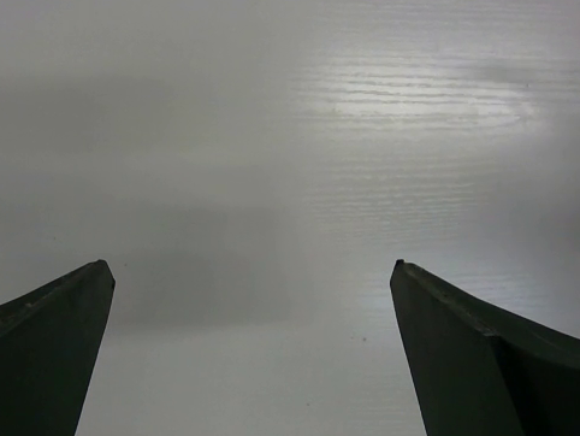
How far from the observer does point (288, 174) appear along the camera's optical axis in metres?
0.25

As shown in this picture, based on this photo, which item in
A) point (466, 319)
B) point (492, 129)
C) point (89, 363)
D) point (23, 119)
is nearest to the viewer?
point (466, 319)

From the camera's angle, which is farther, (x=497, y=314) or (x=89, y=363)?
(x=89, y=363)

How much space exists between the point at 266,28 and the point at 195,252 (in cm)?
12.3

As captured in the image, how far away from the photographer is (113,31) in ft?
0.75

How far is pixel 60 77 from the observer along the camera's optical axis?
0.757 feet

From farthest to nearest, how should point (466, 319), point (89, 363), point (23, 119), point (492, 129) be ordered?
point (492, 129) > point (23, 119) > point (89, 363) > point (466, 319)

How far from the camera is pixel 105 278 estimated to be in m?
0.15

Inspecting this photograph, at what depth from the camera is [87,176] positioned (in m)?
0.24

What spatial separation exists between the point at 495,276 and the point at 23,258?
10.45 inches

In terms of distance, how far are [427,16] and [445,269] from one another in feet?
0.45

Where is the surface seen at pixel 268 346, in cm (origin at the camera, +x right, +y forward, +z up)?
(-1.2, 27.4, -7.5)

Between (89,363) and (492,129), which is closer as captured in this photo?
(89,363)

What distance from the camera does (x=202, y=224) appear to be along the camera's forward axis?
0.835 ft

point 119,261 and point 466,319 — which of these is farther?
point 119,261

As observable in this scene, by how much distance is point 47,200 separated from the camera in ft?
0.80

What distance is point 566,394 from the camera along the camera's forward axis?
0.213 feet

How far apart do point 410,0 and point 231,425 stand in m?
0.26

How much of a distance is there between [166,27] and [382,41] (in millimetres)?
109

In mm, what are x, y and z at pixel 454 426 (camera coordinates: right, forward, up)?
(36, 104, -46)

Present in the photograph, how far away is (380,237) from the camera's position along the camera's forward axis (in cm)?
26.6

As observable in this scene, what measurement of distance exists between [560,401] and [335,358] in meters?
0.22

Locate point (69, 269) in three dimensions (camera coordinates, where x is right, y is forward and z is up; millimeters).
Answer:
(-121, 254, -28)
